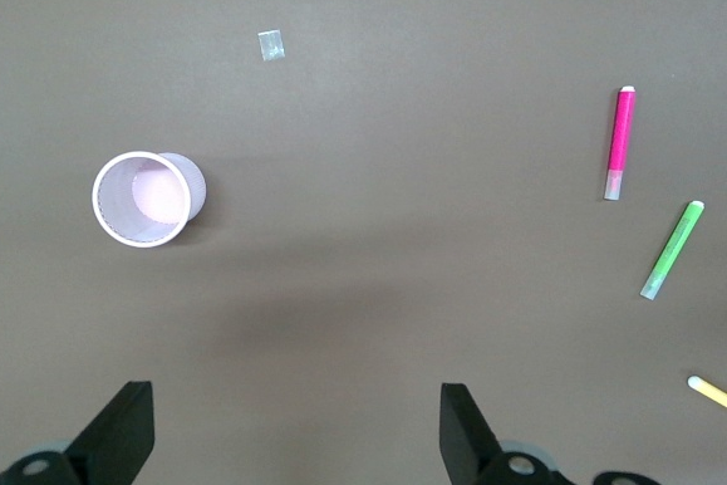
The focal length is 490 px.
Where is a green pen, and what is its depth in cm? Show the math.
Pixel: (692, 214)
Edge pixels: (646, 296), (699, 201)
Span in pixels = √((699 − 646)² + (296 − 201)²) = 109 px
Physical span ≈ 13.2 cm
Distance = focal length × physical span / span in pixels = 490 × 13.2 / 109 = 59.3 cm
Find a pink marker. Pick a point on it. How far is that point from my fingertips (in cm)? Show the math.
Where the fingertips would meet: at (298, 394), depth ≈ 16.4 cm
Pink marker: at (624, 107), depth ≈ 55.9 cm
Ahead = object depth − fingertip depth = 55.9 − 16.4 = 39.5 cm
Right of the fingertips ≈ 35.2 cm
Down from the fingertips ≈ -18.1 cm
Straight-line distance = √(ahead² + right² + down²) = √(39.5² + 35.2² + (-18.1)²) = 55.9 cm
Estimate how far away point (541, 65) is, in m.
0.553
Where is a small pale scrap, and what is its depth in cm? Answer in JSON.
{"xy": [270, 40], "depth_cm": 53.0}
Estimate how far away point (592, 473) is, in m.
0.643
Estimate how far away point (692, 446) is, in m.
0.645
